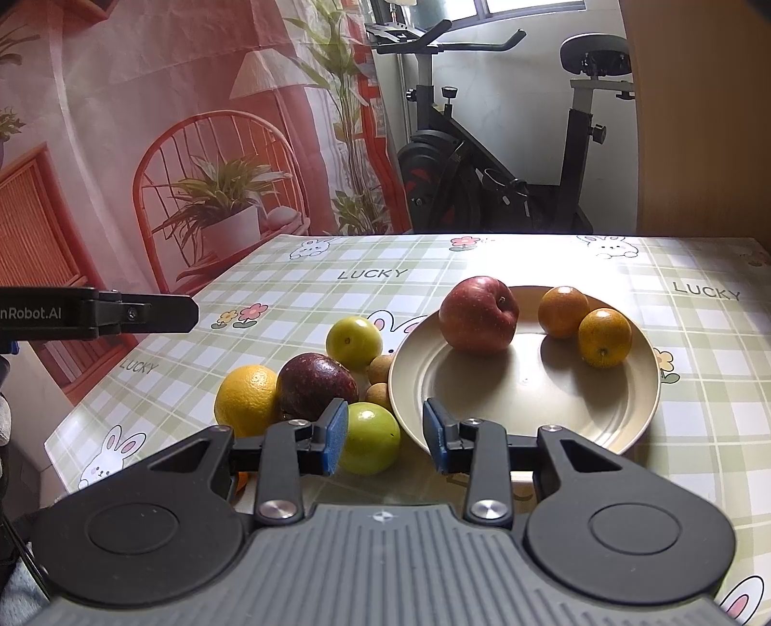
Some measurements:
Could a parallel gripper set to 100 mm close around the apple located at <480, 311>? yep
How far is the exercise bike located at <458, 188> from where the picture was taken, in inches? approx. 46.9 in
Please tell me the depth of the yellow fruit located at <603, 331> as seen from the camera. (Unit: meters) approx. 0.220 m
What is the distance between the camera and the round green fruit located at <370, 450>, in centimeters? approx. 20.1 cm
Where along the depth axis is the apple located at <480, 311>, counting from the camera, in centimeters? approx. 25.4 cm
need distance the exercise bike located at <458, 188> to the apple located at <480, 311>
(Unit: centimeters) approx. 106.1 cm
